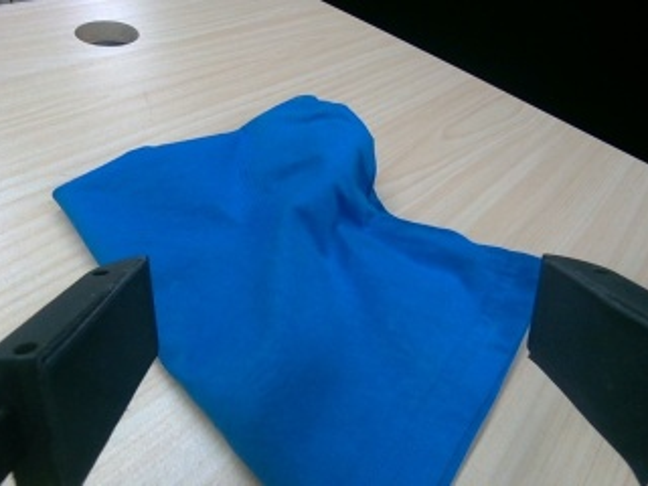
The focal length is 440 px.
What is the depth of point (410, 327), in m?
0.185
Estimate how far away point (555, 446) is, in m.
0.183
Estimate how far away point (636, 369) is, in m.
0.069
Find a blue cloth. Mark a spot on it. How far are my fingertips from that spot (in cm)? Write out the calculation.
Where the fingertips would meet: pixel (345, 272), depth ≈ 11.4 cm
Blue cloth: pixel (341, 314), depth ≈ 18.3 cm
Ahead = object depth - fingertip depth = 18.3 - 11.4 = 6.9 cm
Right of the fingertips ≈ 0.4 cm
Down from the fingertips ≈ 2.2 cm
Straight-line distance = √(ahead² + right² + down²) = √(6.9² + 0.4² + 2.2²) = 7.3 cm
